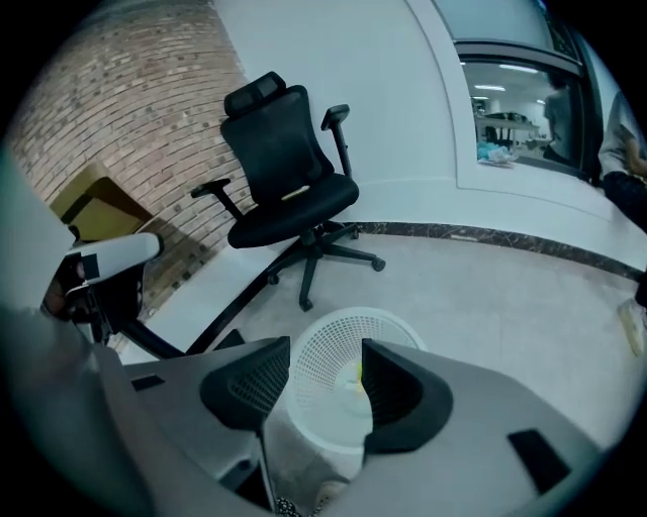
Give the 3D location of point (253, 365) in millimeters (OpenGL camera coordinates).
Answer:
(-36, -51, -65)

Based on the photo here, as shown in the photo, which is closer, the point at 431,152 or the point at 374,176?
the point at 431,152

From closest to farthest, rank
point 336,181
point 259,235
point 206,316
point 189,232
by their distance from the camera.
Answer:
point 259,235 < point 336,181 < point 189,232 < point 206,316

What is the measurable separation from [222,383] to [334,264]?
865 millimetres

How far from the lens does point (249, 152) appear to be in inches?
26.53

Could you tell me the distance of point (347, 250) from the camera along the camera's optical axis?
0.754 metres

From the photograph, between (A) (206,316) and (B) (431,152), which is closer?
(B) (431,152)

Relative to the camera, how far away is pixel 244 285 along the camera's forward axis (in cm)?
86.7

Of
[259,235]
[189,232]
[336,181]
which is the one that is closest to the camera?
[259,235]

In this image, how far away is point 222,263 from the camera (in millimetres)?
782

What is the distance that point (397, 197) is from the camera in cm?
75.8

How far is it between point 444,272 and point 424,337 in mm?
341

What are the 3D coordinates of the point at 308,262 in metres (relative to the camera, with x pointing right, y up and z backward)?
(-0.078, 0.011, -0.764)

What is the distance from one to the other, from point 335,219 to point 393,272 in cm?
60.0

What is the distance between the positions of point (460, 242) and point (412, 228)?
0.936 feet

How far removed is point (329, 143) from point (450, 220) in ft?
2.616

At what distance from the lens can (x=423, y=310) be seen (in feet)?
1.709

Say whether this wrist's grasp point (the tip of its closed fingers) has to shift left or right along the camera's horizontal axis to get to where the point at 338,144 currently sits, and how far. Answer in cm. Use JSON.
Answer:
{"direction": "right", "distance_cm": 6.3}

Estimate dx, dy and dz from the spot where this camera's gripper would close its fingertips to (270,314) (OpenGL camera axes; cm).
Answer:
(-27.9, -21.5, -65.7)

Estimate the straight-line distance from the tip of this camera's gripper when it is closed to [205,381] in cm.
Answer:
7.6

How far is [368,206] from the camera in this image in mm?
896

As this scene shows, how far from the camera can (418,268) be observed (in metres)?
0.675

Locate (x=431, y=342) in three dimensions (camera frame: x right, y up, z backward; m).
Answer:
(0.365, -0.269, -0.424)

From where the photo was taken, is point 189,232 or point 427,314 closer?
point 427,314

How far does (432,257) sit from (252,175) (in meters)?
1.059

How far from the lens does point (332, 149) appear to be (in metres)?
0.766

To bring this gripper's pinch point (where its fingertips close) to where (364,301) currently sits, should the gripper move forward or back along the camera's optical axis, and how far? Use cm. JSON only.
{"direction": "forward", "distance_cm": 54.0}
